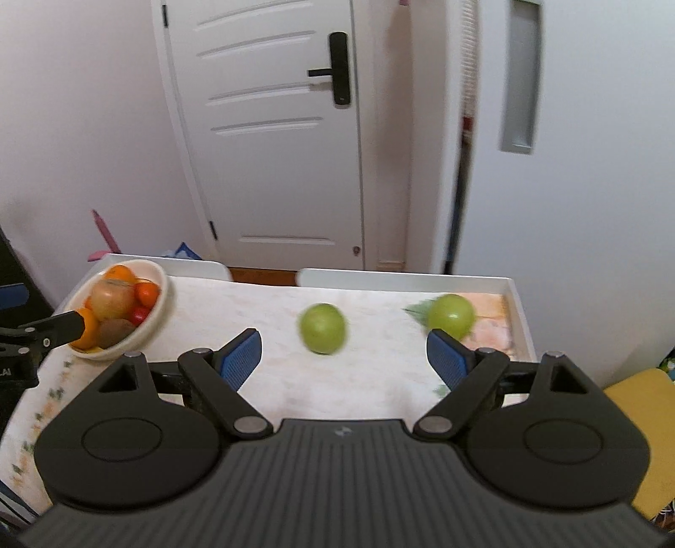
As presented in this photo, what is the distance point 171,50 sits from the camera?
956mm

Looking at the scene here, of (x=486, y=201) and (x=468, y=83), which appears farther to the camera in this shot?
(x=486, y=201)

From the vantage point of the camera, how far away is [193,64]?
100.1cm

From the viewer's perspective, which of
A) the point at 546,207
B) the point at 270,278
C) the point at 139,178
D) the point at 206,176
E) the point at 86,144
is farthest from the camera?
the point at 270,278

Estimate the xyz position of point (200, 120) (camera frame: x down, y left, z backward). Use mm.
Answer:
(-613, 609, -1161)

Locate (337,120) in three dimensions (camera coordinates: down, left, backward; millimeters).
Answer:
(-534, 14, -1100)

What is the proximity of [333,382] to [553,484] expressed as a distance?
29.8 centimetres

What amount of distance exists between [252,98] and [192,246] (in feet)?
2.583

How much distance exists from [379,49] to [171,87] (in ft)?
2.887

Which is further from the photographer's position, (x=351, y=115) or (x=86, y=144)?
(x=351, y=115)

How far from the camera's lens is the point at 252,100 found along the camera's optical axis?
108.9cm

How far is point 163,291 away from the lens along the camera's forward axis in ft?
1.268

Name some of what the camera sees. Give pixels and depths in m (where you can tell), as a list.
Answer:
- bowl (163, 304)
- bench (270, 392): 0.307 m

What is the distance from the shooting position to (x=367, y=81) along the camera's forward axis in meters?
0.986

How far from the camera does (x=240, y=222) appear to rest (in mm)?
1480

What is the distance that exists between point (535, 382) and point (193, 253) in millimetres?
1560

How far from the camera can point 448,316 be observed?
0.322 metres

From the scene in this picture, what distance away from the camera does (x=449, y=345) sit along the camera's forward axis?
0.114m
